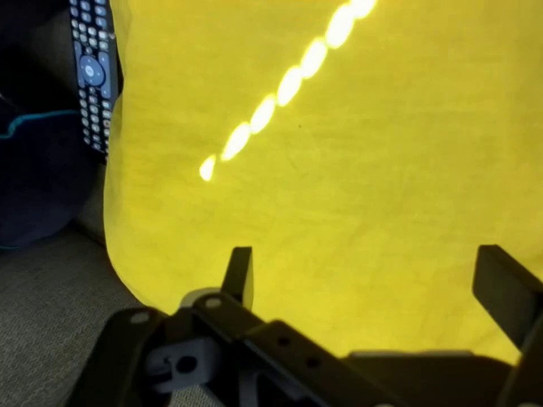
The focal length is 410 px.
Depth comparison of pixel 90,137 and pixel 280,256: the farther is pixel 90,137.
The depth of pixel 293,252 is twenty-six centimetres.
Pixel 274,263 and pixel 451,210 differ in depth, and the closer of them is pixel 451,210.
The estimated distance from pixel 293,252 to pixel 280,256 is one centimetre.
